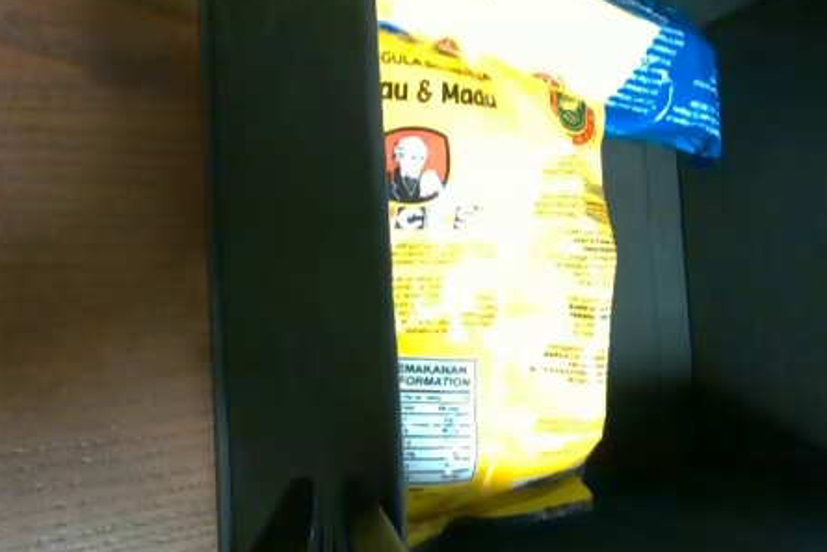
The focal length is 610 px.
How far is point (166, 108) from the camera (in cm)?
16.0
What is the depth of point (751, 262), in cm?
22.5
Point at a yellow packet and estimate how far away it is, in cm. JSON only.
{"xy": [498, 214], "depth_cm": 15.9}
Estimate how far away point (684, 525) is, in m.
0.180
